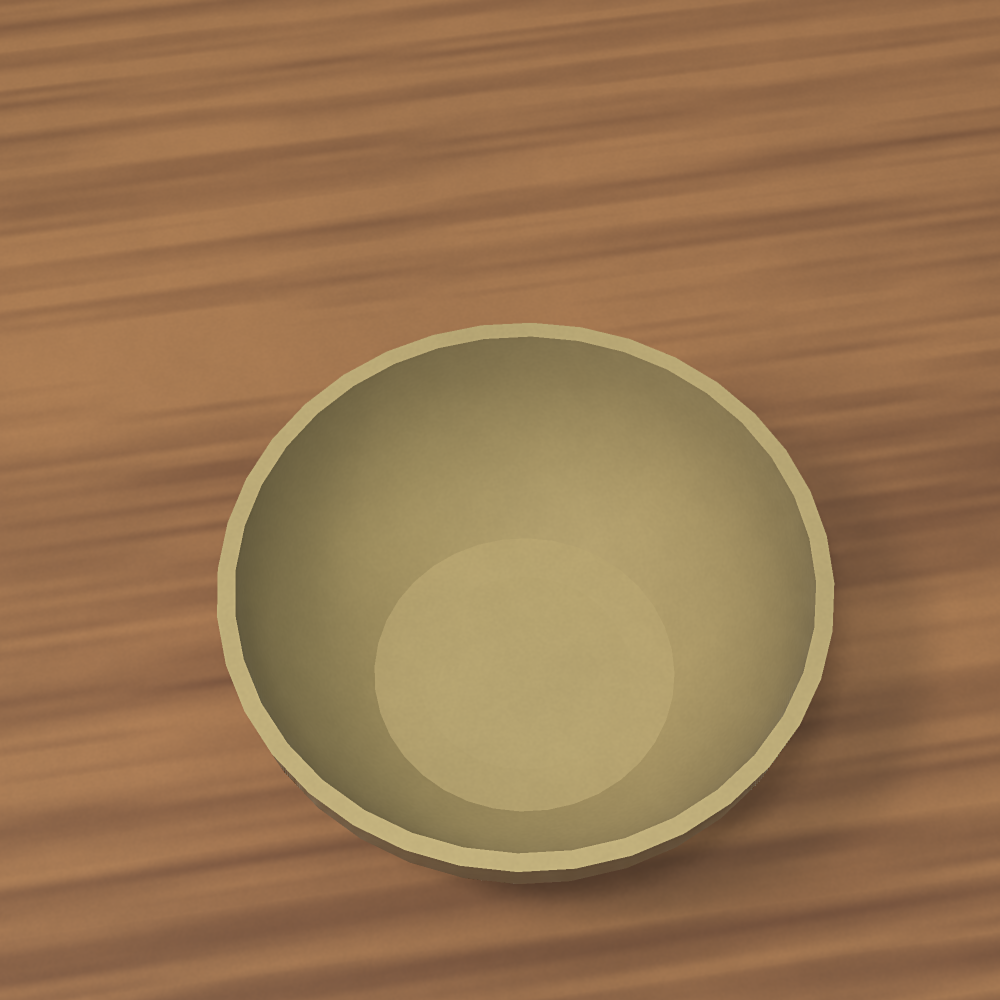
(1) Estimate how far the point at <627, 730> lies from the bowl at pixel <525, 601> in the physical scene.
Solution: 1.3 in
(2) Where along the depth axis is the bowl at pixel <525, 601>, counting from the camera?
Solution: 14.5 in
(3) How far into the scene is the point at <596, 550>, counting from the camera?
Solution: 14.7 in
(4) Where along the depth axis is the point at <270, 418>, counting from the camera?
Solution: 15.5 in
(5) Is the point at <759, 625> less than 8 in out from the lens?
Solution: no
(6) What's the distance from my viewpoint to the point at <627, 730>?
Solution: 14.0 in
